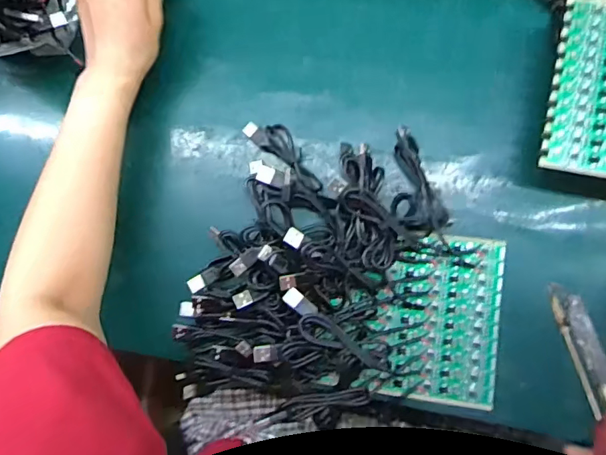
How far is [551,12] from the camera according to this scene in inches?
17.15

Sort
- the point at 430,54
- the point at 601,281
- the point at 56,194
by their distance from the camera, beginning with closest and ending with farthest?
the point at 56,194, the point at 601,281, the point at 430,54

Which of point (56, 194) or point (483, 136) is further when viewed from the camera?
point (483, 136)

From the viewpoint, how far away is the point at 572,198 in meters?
0.421

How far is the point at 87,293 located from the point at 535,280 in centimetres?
37.2

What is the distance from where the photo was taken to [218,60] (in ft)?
1.585

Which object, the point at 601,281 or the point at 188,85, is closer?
the point at 601,281

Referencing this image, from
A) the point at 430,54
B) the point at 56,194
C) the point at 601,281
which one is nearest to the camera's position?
the point at 56,194

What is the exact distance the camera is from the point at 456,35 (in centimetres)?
45.2

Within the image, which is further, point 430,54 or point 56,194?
point 430,54

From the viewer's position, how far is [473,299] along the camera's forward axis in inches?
16.42

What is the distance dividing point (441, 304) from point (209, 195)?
235mm

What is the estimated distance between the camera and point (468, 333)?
415 mm

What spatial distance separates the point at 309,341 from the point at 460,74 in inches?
11.12

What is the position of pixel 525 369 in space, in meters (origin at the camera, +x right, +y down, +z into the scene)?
(0.189, 0.121, 0.409)

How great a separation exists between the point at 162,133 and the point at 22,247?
17.9 centimetres

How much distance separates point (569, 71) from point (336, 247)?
0.771ft

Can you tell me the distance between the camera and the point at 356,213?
407 mm

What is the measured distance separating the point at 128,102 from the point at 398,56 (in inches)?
9.86

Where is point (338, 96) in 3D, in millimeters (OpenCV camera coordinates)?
(34, -123, 451)

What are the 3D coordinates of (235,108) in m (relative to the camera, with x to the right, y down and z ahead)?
(-0.065, -0.115, 0.463)

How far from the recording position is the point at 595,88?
38.4 centimetres

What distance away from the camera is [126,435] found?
0.252 meters
